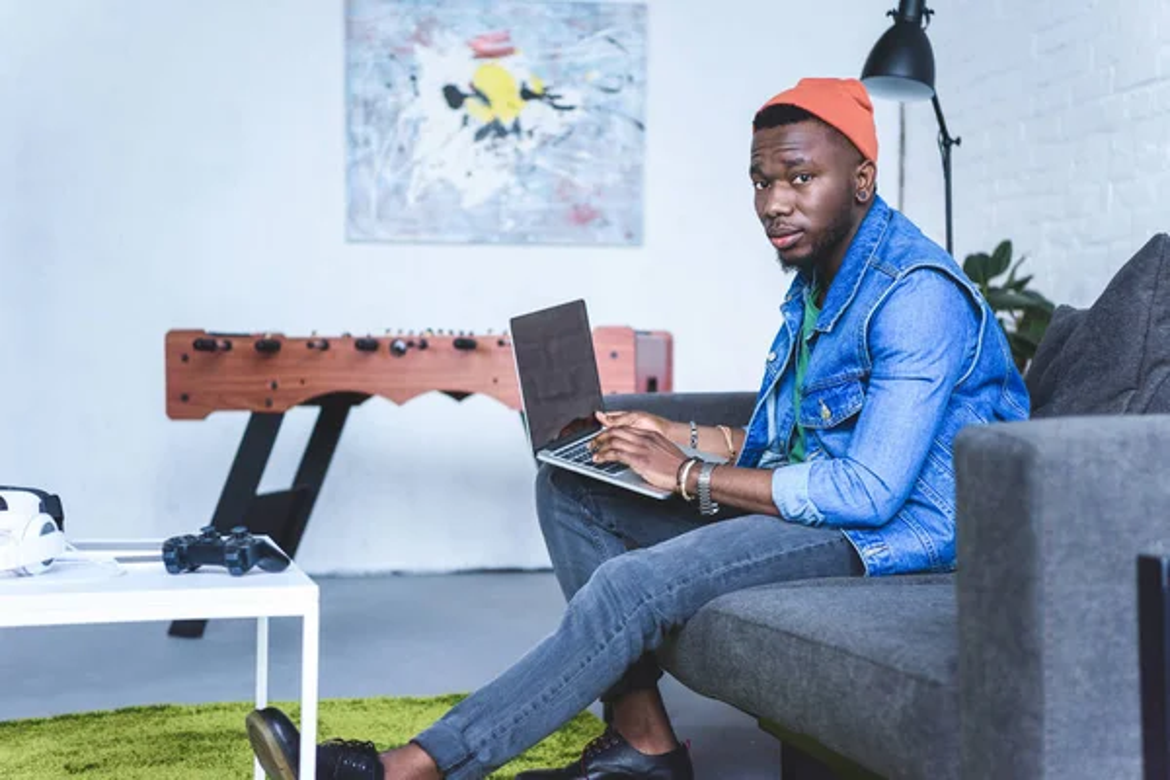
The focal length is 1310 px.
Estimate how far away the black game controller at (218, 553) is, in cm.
159.8
